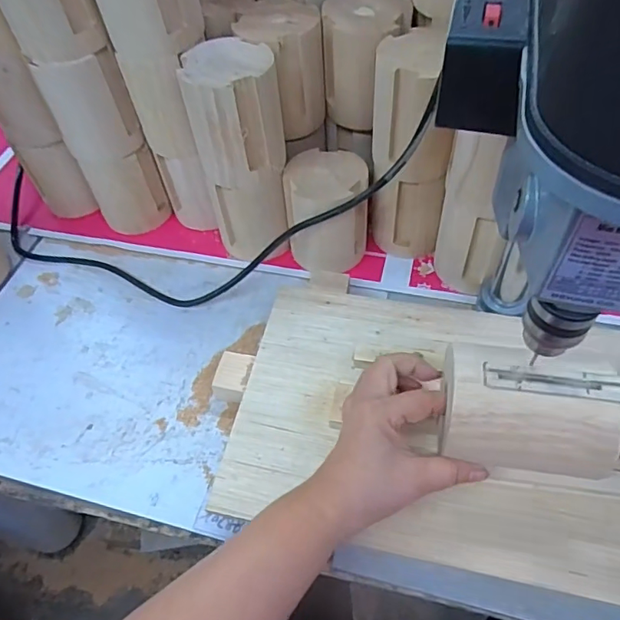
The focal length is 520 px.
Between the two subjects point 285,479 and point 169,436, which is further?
point 169,436

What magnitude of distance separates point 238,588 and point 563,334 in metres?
0.23

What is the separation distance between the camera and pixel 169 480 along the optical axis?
415 mm

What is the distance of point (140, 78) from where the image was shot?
17.75 inches

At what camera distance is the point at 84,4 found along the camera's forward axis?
0.42 meters

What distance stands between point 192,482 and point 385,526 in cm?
15.6

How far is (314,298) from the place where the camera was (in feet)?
1.57

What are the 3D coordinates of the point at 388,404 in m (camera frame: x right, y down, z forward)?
(0.051, 0.061, 0.333)

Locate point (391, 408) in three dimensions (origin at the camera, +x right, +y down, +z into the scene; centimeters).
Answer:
(5.3, 6.3, 33.2)

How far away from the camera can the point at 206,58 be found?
0.43m

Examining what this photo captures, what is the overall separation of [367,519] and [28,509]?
0.89 metres

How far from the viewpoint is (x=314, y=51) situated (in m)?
0.46

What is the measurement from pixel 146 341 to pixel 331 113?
0.964 ft

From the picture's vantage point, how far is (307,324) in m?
0.46

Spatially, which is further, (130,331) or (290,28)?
(130,331)

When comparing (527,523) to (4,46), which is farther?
(4,46)

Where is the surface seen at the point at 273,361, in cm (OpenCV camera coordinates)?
(-3.1, 4.4, 44.1)

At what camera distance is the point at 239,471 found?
15.20 inches

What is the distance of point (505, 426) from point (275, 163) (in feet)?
0.98

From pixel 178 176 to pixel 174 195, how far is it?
0.126ft

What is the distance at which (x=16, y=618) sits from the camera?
3.165 ft

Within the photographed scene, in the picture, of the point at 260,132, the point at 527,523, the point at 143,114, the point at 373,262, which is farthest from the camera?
the point at 373,262

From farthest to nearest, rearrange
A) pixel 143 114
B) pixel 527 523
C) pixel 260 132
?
pixel 143 114
pixel 260 132
pixel 527 523
